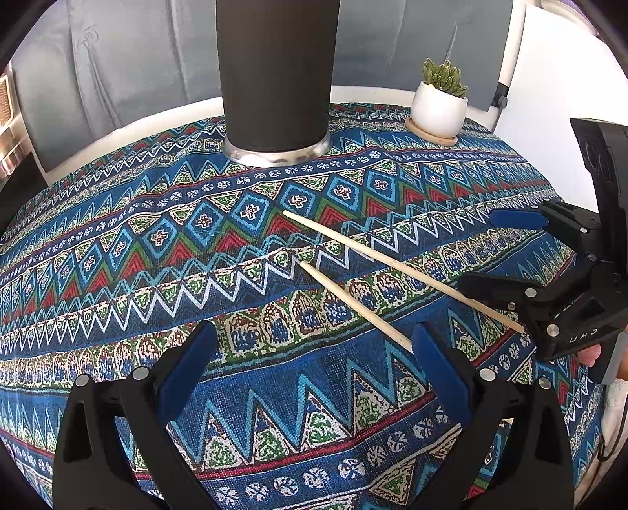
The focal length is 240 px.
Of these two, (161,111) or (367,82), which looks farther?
(367,82)

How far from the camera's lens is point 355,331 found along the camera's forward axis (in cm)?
12.1

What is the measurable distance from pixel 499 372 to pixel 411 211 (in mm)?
136

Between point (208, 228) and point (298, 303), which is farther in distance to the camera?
point (208, 228)

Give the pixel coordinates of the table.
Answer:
[98,314]

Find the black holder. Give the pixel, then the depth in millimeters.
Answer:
[276,74], 146 millimeters

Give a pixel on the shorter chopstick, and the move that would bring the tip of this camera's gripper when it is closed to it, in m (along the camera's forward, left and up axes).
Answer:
(353, 306), offset (-0.002, -0.022, 0.007)

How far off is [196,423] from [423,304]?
14.0cm

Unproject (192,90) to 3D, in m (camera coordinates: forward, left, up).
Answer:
(0.307, 0.208, 0.285)

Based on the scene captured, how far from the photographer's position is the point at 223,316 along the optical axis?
0.120 m

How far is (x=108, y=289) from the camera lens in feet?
0.399

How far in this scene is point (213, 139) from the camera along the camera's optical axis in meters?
0.235

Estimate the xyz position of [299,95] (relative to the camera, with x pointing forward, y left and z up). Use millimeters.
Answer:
(168, 12, 132)

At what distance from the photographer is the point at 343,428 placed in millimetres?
91

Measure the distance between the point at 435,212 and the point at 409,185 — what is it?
0.112ft

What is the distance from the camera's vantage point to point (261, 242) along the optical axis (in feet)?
0.498

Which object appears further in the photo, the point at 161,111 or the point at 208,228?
the point at 161,111

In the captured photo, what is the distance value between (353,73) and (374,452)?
0.532m

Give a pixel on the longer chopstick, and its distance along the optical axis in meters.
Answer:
[392,265], 0.147 meters

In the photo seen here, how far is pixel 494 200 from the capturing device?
0.210 metres

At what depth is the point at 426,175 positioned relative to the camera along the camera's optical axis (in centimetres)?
21.8
